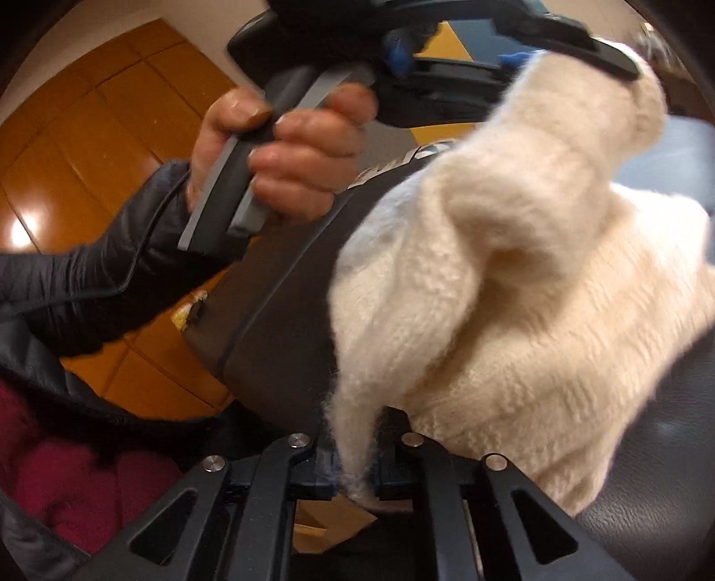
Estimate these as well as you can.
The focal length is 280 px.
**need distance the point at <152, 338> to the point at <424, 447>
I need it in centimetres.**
Looks like 132.9 cm.

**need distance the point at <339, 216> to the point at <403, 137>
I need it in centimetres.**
Looks like 72.4 cm.

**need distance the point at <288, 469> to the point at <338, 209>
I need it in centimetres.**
Looks like 56.7 cm.

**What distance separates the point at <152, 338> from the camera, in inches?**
About 40.0 in from the camera.

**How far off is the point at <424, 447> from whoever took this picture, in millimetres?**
Around 77 mm.

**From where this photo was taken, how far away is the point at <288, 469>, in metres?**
Roughly 0.070 m.

